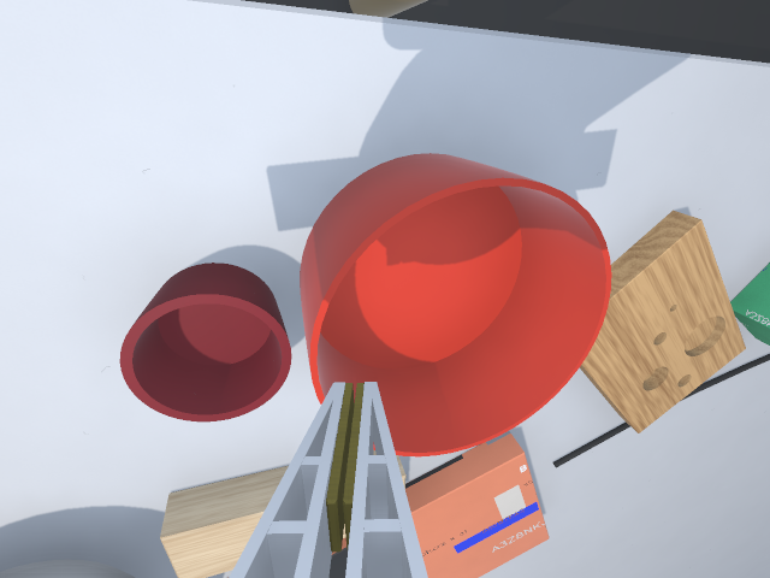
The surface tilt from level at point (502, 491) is 0 deg.
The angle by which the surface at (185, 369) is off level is 84 deg.
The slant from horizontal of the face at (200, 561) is 0 deg.
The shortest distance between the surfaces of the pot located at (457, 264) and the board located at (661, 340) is 35 mm.
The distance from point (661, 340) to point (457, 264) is 163 mm.
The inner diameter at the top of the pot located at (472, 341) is 120 mm.
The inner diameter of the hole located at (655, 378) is 21 mm.
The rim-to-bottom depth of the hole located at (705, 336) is 6 mm.
